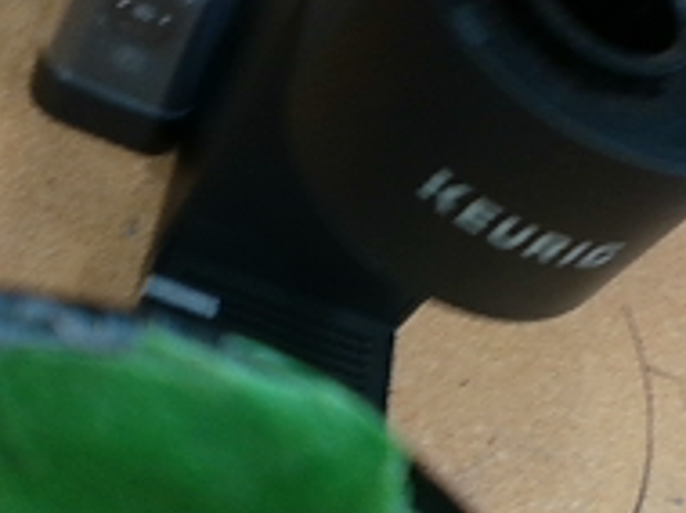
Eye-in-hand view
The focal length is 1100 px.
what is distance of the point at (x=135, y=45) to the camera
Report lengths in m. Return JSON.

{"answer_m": 0.495}

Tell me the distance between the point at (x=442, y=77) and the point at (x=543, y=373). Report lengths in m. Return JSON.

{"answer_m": 0.345}

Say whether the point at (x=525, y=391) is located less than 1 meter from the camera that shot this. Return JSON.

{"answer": true}

